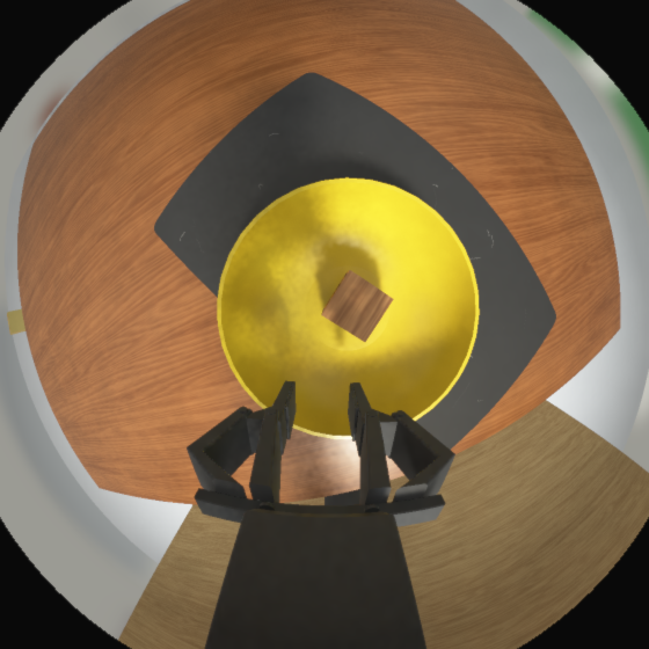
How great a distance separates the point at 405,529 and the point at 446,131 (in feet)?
2.244

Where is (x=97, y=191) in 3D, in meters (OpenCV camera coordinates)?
(-0.317, -0.186, 0.179)

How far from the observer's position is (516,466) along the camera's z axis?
0.358 metres

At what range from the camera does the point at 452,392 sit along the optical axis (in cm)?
20.8

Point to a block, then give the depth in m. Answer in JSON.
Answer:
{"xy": [357, 306], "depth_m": 0.157}

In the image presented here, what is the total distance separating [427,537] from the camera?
31.4cm

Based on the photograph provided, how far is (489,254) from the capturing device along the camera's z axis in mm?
183

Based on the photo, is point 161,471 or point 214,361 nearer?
point 214,361

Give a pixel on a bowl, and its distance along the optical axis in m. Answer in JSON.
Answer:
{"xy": [305, 274], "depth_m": 0.188}

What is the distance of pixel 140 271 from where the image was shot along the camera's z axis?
0.647 ft

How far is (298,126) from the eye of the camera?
168 millimetres

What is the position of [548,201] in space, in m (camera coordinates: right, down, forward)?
(0.278, -0.153, 0.166)

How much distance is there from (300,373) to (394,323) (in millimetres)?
89

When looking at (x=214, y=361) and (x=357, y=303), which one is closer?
(x=357, y=303)

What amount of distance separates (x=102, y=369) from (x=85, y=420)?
0.178 m

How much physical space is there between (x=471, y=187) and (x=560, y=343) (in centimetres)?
23.1

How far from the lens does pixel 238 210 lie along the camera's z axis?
185mm

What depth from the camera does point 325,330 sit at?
19.7 cm

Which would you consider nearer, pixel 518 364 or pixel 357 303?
pixel 357 303
